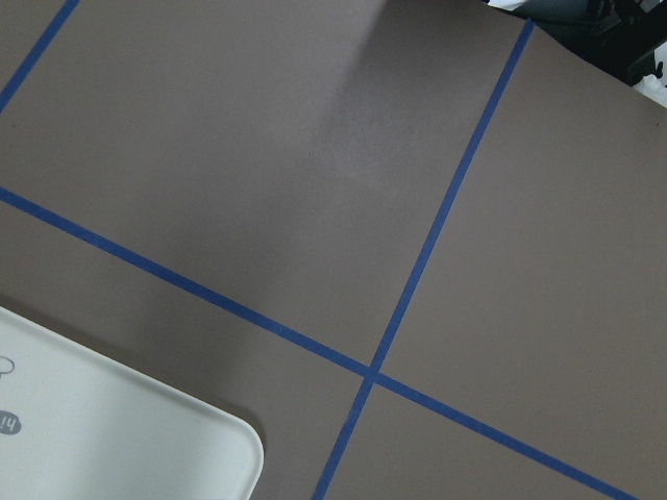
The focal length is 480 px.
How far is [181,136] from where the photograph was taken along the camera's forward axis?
0.442 m

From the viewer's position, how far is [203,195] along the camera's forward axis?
43.7 cm

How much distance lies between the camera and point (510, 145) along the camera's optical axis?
49.5cm

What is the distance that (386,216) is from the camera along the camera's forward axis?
1.518 ft

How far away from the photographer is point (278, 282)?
1.434ft

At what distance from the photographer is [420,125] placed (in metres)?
0.482

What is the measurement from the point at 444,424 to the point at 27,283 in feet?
1.262

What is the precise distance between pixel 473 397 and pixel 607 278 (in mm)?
189

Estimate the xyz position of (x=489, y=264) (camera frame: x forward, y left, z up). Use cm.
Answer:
(47.3, -15.3, -1.6)

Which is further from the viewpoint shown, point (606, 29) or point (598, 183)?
point (606, 29)

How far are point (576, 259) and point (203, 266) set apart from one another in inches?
14.49

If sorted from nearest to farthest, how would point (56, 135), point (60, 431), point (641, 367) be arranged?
point (60, 431), point (56, 135), point (641, 367)

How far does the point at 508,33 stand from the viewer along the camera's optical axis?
0.514 meters

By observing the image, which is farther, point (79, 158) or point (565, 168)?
point (565, 168)

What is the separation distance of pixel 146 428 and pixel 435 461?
0.254m

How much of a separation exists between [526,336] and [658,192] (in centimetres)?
22.4

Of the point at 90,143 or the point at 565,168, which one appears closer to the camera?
the point at 90,143

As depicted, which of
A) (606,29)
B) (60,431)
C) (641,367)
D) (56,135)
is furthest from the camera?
(606,29)

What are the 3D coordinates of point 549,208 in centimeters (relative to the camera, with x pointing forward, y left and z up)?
(49.2, -22.1, 4.0)

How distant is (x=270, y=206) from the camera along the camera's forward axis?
0.446 m

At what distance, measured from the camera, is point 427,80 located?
491 mm

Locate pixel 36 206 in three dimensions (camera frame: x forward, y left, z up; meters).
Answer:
(0.413, 0.255, 0.036)

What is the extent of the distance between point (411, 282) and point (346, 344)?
0.278 feet
